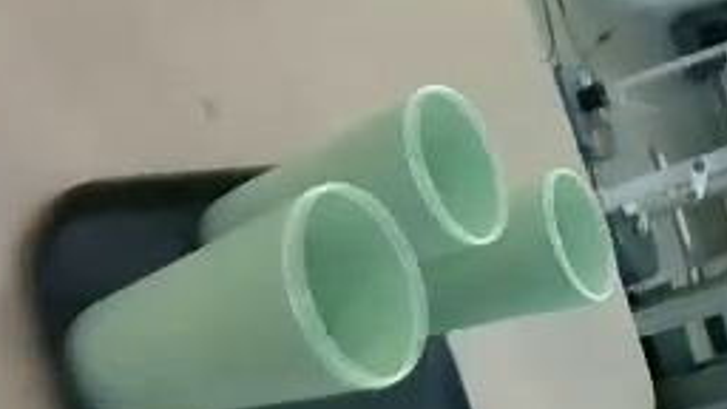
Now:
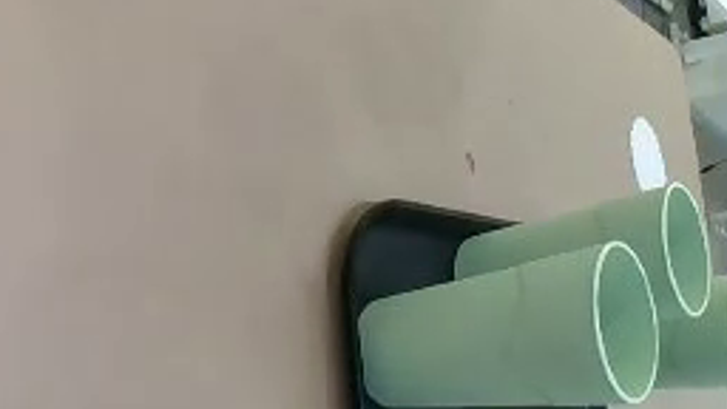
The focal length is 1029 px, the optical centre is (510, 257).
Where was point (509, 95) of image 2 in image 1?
[254, 18]
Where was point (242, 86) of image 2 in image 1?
out of view
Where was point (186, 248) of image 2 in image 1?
out of view
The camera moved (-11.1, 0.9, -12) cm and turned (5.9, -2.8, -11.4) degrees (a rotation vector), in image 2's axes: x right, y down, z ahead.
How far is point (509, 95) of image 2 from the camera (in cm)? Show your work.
Match in image 1: (254, 18)
Lens distortion: too large to triangulate
Depth by eye: about 81.3 cm
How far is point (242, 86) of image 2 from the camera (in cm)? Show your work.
Match in image 1: out of view, so can't triangulate
Depth by eye: about 53.3 cm
